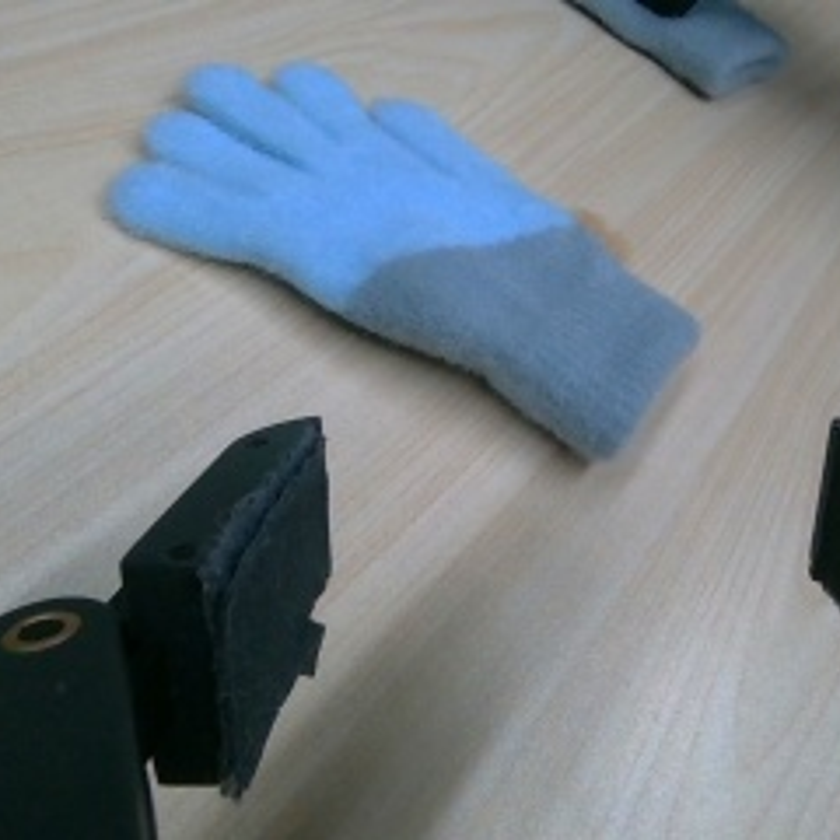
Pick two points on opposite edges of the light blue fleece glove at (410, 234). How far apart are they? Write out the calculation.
Actual size: about 13.3 cm
Endpoints: (170, 116), (678, 366)
Size in the image = sqrt((678 - 170)^2 + (366 - 116)^2) = 566 px
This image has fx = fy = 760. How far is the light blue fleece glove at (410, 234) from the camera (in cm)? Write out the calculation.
Distance = focal length * actual size / size in the image = 760 * 13.3 / 566 = 17.9 cm
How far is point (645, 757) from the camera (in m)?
0.141
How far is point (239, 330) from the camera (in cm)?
15.9
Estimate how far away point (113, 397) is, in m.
0.142
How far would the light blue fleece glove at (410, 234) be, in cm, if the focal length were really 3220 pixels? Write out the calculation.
Distance = focal length * actual size / size in the image = 3220 * 13.3 / 566 = 75.7 cm
